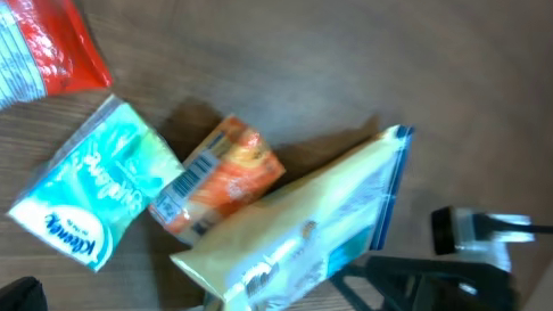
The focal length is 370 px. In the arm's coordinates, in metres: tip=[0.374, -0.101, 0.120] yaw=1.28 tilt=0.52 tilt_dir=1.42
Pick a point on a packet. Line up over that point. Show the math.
Packet: at (114, 164)
Spot straight below the gripper: (122, 162)
Gap right in the image ≈ -0.003 m
Gap up in the image ≈ 0.001 m
Image right, in the arm's axes = (cos(yaw), sin(yaw)) = (cos(1.28), sin(1.28)) = (0.287, 0.958)
Image up, in the arm's axes = (-sin(yaw), cos(yaw)) = (-0.958, 0.287)
Move = gap right · image right + gap up · image up = -0.003 · (0.287, 0.958) + 0.001 · (-0.958, 0.287) = (-0.002, -0.003) m
Goal = tip + move = (0.374, -0.101) + (-0.002, -0.003) = (0.372, -0.104) m
Length of the move = √((-0.002)² + (-0.003)²) = 0.004 m
Lined up already (within 0.02 m)? 0.004 < 0.02, so yes
